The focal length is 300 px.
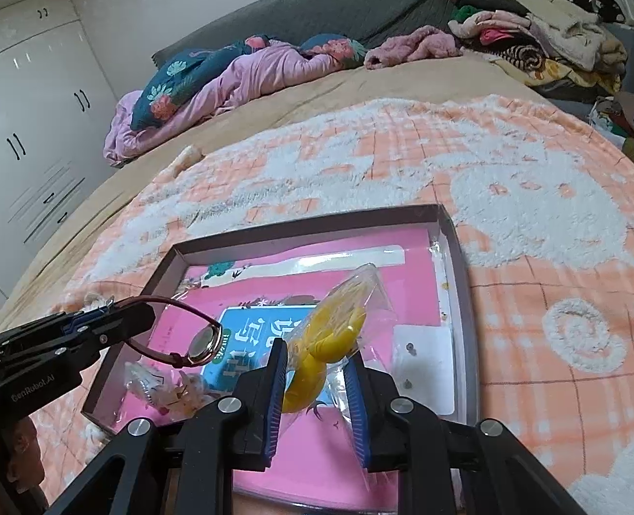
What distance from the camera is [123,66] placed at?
1.879m

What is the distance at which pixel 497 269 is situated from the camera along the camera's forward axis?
0.698 ft

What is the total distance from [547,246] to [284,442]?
0.267 meters

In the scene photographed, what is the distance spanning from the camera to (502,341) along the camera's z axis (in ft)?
0.554

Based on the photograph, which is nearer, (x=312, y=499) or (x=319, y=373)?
(x=319, y=373)

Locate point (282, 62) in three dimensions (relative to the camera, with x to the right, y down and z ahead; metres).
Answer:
(-0.156, -0.906, 1.169)

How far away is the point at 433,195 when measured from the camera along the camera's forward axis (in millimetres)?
313

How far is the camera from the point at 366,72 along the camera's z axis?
1.030 m

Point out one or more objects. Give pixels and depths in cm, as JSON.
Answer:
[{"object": "white card", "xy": [424, 369], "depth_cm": 16.3}]

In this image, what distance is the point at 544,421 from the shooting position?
119 millimetres

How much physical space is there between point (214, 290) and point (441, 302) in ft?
0.726

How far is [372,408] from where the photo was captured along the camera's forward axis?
0.240 ft

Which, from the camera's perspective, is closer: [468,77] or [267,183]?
[267,183]

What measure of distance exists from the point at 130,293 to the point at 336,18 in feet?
6.149

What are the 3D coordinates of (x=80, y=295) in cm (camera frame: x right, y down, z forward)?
(-38.7, 5.6, 37.4)

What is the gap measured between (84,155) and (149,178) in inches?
72.48

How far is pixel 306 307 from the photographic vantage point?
0.244 meters

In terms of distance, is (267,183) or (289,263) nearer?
(289,263)
